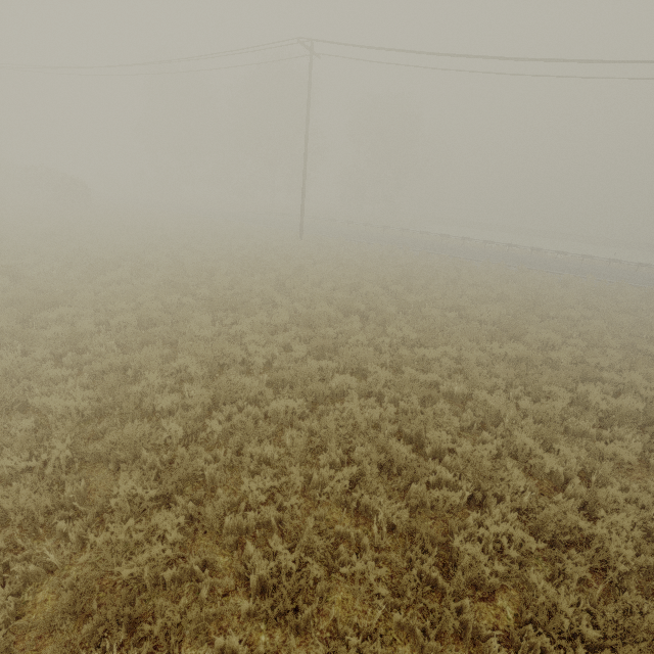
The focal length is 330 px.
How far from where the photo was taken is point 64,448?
193 inches

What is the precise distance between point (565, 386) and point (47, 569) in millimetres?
10681

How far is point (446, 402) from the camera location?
7.35 metres

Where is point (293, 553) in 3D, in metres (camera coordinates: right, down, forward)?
(-0.41, 2.80, 4.05)

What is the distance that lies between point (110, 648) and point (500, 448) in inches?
248

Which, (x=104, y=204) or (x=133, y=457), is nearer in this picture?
(x=133, y=457)

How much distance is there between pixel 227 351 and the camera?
8156mm

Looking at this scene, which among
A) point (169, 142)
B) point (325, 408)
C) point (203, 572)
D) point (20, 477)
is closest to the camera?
point (203, 572)

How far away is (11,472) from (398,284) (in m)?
14.1

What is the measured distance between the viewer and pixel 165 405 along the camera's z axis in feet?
20.3

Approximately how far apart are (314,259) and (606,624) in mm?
18384

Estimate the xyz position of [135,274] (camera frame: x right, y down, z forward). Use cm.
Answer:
(-777, -213, 1326)

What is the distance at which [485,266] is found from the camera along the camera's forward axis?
76.6ft

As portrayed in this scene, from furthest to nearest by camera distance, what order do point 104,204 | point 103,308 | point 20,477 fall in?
point 104,204
point 103,308
point 20,477

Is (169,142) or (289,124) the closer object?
(289,124)

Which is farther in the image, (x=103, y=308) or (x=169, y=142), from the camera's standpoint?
(x=169, y=142)

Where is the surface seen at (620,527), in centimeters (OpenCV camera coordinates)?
(414, 283, 461)

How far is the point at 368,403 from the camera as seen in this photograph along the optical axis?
7.11m

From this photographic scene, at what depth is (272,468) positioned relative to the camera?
17.0ft

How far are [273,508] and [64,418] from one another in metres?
4.28
